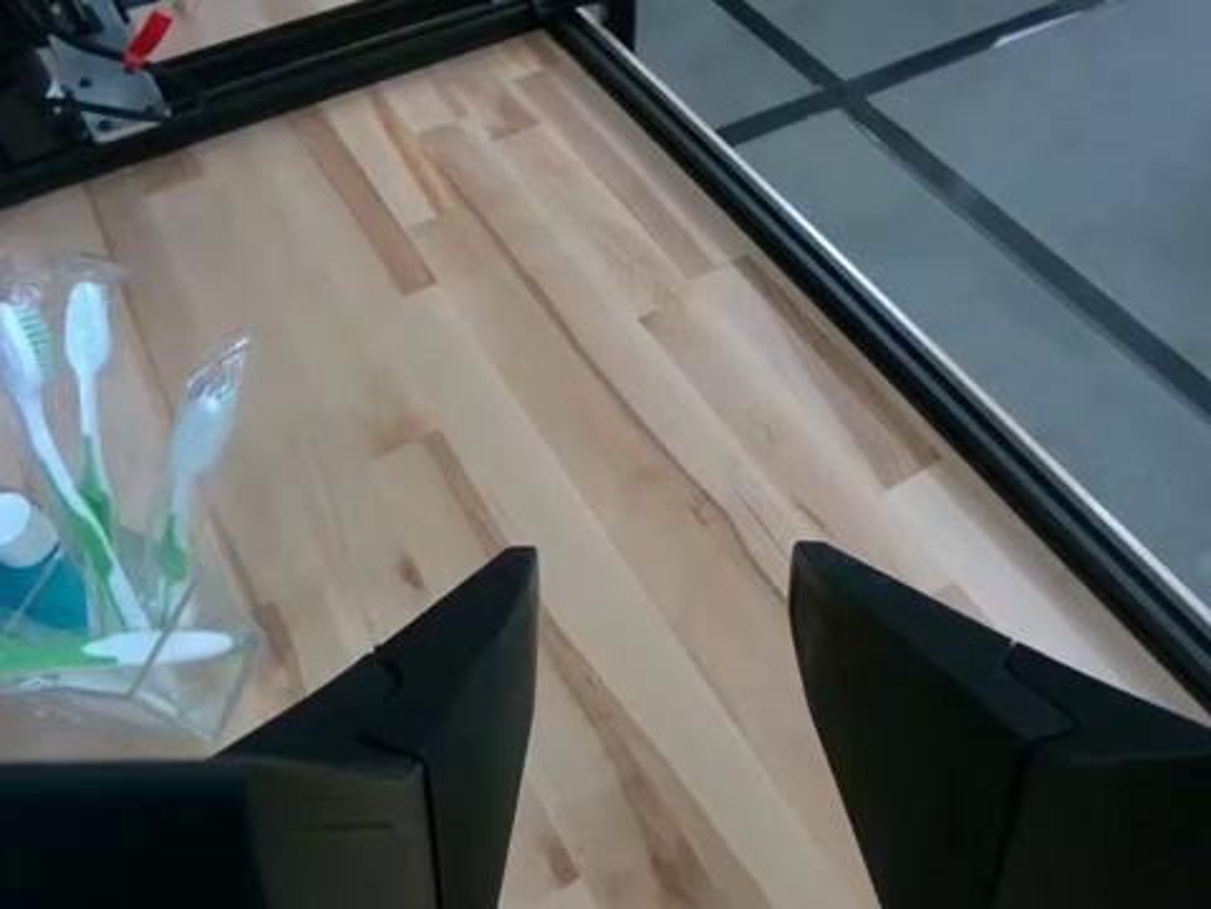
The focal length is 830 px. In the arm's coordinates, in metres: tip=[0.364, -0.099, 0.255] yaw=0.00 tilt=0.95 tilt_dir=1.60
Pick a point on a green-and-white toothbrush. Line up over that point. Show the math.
Green-and-white toothbrush: pixel (87, 326)
Where the gripper would land: (649, 866)
Error right in the picture: about -0.191 m
Error up in the picture: about 0.146 m
Picture right, in the arm's axes = (cos(yaw), sin(yaw)) = (cos(0.00), sin(0.00)) = (1.000, 0.000)
Picture up, in the arm's axes = (-sin(yaw), cos(yaw)) = (0.000, 1.000)
Move = error right * picture right + error up * picture up = -0.191 * (1.000, 0.000) + 0.146 * (0.000, 1.000) = (-0.191, 0.146) m
Goal = tip + move = (0.364, -0.099) + (-0.191, 0.146) = (0.173, 0.047) m
Length of the move = sqrt((-0.191)^2 + 0.146^2) = 0.240 m
Lined up to begin with (within 0.02 m)? 0.240 >= 0.02, so no
